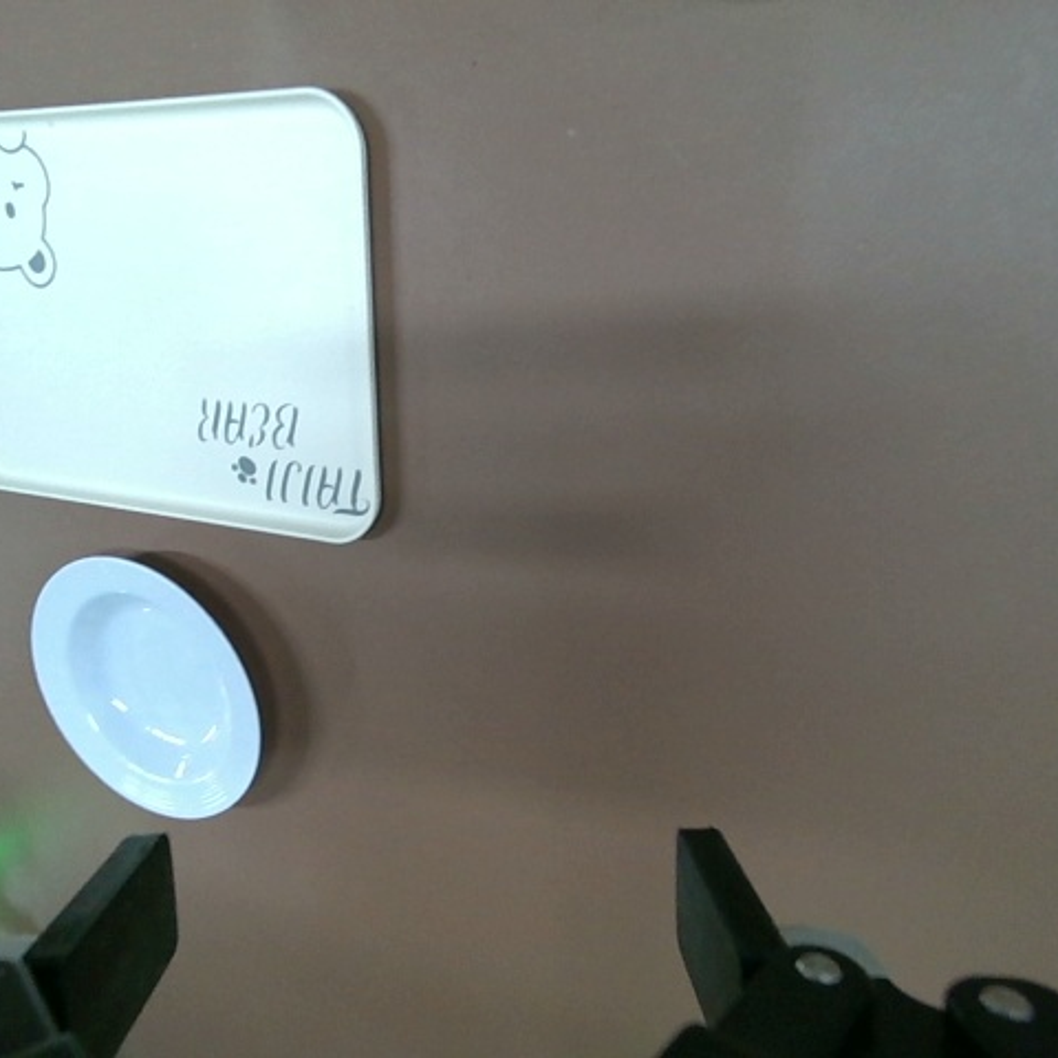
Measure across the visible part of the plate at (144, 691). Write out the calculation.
Real span: about 22.0 cm
Opposite edges: (44, 586), (248, 790)
Span in the image = sqrt((248 - 44)^2 + (790 - 586)^2) = 288 px
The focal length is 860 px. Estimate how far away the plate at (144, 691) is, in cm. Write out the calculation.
Depth = focal length * real span / span in the image = 860 * 22.0 / 288 = 65.7 cm
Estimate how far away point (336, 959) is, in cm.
70.1
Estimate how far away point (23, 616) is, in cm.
72.4
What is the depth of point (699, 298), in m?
0.424
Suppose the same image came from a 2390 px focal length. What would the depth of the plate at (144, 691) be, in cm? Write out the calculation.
Depth = focal length * real span / span in the image = 2390 * 22.0 / 288 = 182.6 cm
